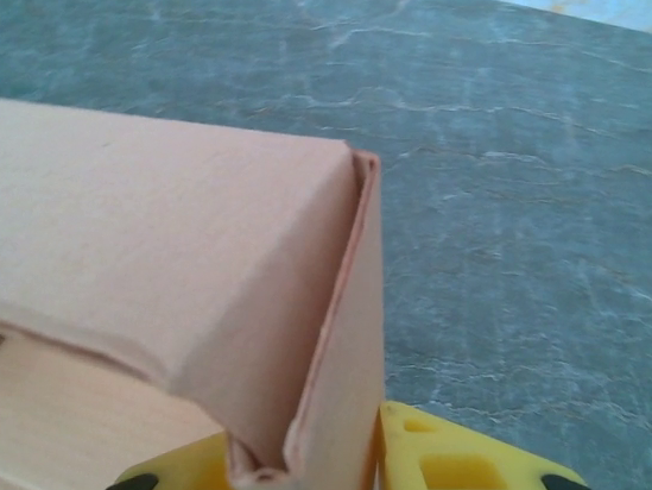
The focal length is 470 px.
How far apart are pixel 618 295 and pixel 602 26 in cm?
22.1

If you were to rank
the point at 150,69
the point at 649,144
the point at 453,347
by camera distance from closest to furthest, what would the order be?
1. the point at 453,347
2. the point at 649,144
3. the point at 150,69

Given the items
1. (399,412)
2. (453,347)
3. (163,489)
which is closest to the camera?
(163,489)

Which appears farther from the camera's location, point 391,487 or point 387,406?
point 387,406

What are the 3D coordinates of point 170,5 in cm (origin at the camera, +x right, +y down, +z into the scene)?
(-11.7, -18.0, 35.5)

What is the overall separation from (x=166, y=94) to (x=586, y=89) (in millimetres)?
283

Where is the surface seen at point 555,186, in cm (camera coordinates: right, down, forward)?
(13.7, -3.5, 27.2)

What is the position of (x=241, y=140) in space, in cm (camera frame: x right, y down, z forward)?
(-1.4, -1.7, 7.7)

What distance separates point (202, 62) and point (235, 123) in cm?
6.2

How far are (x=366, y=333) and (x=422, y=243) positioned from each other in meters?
0.185

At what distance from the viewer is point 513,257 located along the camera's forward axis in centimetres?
25.1

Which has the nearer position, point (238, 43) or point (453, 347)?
point (453, 347)

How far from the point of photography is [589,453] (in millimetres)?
204

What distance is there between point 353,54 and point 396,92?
0.046 meters

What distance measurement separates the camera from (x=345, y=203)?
74 millimetres

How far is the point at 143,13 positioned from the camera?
1.150 ft

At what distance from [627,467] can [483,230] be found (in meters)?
0.132

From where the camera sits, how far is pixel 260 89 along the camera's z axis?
312 mm

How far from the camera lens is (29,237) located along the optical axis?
62 millimetres

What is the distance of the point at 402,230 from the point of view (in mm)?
260

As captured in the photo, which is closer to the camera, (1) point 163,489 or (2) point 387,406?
(1) point 163,489

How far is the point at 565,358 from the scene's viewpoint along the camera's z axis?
224 millimetres

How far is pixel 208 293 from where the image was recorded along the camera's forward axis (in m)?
0.054
